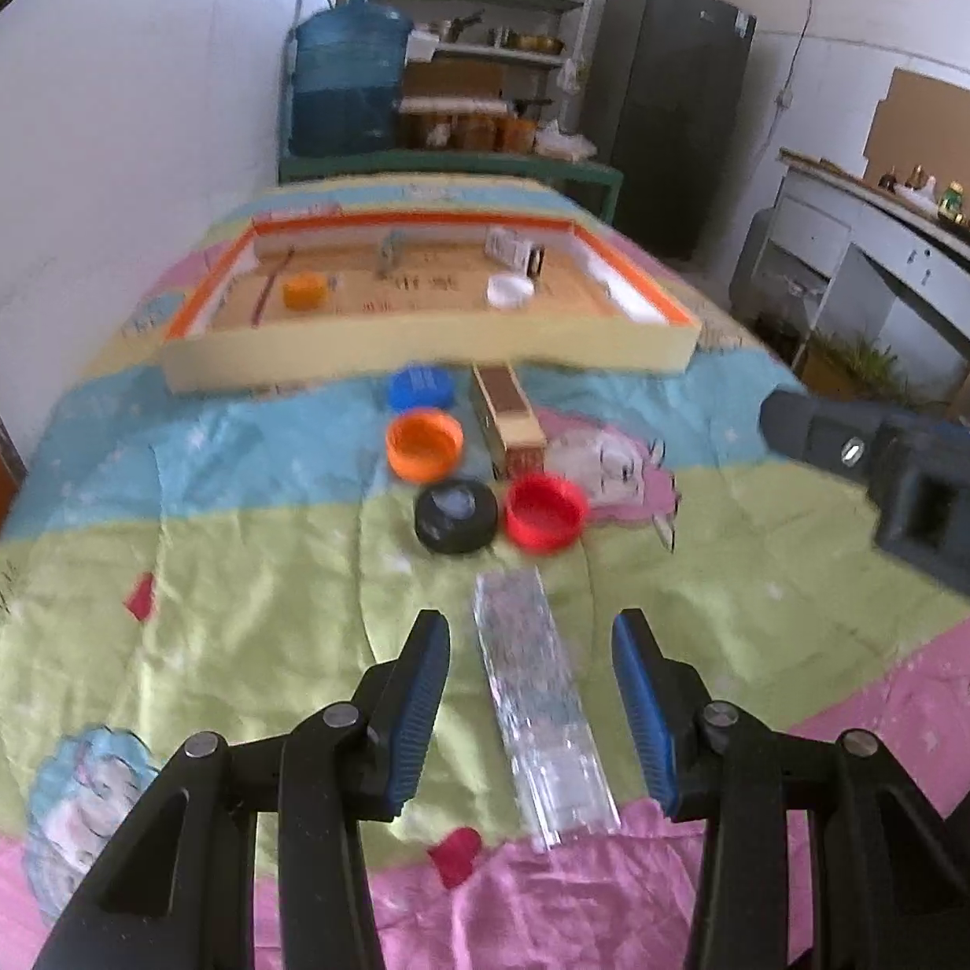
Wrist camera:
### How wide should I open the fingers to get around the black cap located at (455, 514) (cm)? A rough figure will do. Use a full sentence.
A gripper closing on the black cap located at (455, 514) needs an opening of about 3cm.

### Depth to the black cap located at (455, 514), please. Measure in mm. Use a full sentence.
In camera coordinates, the black cap located at (455, 514) has a depth of 162mm.

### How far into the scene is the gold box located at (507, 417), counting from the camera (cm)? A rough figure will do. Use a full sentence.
The gold box located at (507, 417) is at a depth of 20cm.

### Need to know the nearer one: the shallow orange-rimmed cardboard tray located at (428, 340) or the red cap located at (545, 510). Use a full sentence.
In this photo, of the shallow orange-rimmed cardboard tray located at (428, 340) and the red cap located at (545, 510), the one closer to the camera is the red cap.

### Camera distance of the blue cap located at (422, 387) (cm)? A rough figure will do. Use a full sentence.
In this image, the depth of the blue cap located at (422, 387) is roughly 21cm.

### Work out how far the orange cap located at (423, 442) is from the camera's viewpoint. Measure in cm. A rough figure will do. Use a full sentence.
The orange cap located at (423, 442) is at a depth of 20cm.

